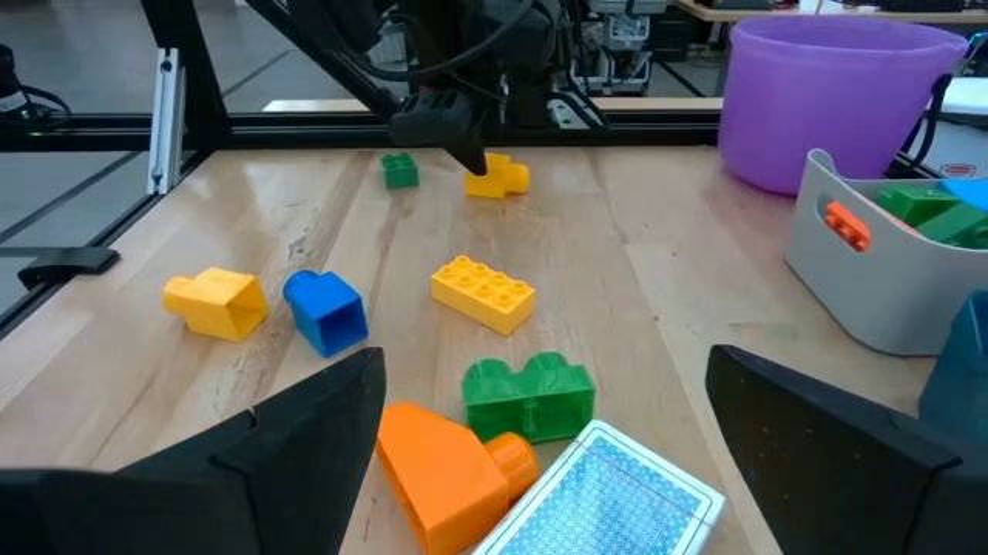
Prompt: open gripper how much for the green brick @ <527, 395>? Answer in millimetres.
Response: 40 millimetres

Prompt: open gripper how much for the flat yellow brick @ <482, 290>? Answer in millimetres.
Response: 36 millimetres

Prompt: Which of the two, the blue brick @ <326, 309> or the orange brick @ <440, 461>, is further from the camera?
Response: the blue brick

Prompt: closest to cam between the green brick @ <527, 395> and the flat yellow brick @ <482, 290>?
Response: the green brick

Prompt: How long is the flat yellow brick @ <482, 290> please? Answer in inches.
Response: 2.7 inches

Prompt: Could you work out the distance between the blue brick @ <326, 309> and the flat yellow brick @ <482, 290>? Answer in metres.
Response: 0.096 metres

